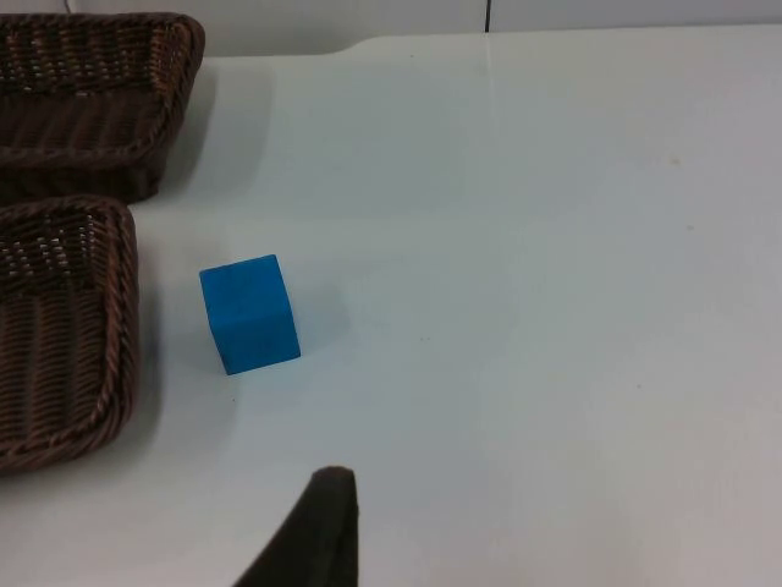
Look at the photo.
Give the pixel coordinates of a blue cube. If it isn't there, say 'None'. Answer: (251, 313)
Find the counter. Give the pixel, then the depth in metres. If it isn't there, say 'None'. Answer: (550, 307), 0.501 meters
